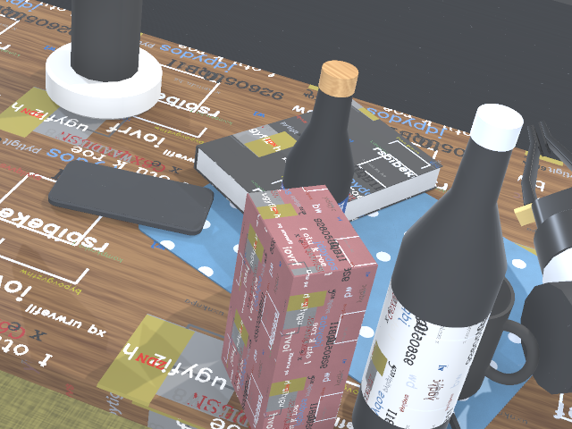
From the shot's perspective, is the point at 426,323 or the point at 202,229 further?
the point at 202,229

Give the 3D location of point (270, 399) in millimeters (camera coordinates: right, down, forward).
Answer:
(-12, 140, 725)

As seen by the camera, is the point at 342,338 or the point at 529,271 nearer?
the point at 342,338

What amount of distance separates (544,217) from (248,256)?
31.4cm

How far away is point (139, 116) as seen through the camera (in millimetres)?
1106

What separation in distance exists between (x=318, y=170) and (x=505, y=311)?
0.628ft

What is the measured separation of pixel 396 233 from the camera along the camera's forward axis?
1.000 meters

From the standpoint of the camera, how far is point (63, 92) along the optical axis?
1077mm

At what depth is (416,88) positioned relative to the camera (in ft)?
4.463

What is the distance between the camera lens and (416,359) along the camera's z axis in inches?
27.41

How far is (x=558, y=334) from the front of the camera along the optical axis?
2.552 ft

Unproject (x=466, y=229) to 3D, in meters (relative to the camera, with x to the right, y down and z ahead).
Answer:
(0.120, 0.010, 0.641)

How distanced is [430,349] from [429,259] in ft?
0.243

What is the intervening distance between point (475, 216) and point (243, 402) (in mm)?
262

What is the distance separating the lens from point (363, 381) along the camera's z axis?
2.498ft

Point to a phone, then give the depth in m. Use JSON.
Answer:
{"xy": [132, 197], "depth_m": 0.968}

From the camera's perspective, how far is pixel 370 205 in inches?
39.91

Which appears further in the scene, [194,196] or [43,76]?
[43,76]
